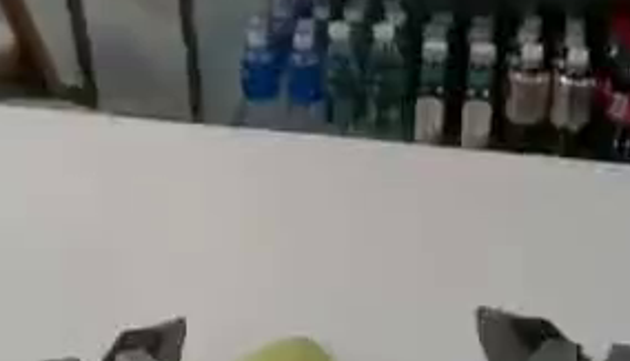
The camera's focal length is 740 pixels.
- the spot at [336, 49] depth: 115.9 cm
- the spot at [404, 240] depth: 33.8 cm
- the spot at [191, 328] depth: 29.1 cm
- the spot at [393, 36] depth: 114.5 cm
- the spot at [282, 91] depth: 123.8 cm
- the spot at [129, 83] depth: 201.0 cm
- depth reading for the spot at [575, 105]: 110.8 cm
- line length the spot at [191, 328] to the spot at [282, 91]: 96.9 cm
